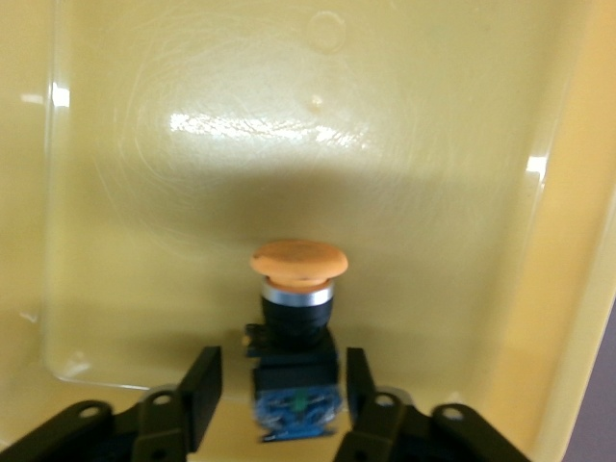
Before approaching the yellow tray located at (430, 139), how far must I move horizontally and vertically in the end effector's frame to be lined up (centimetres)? 6.4 cm to the right, 10.0 cm up
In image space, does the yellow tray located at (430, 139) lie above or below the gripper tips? Above
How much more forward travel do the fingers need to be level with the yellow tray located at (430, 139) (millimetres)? About 11 mm
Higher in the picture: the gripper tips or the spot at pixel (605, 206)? The spot at pixel (605, 206)
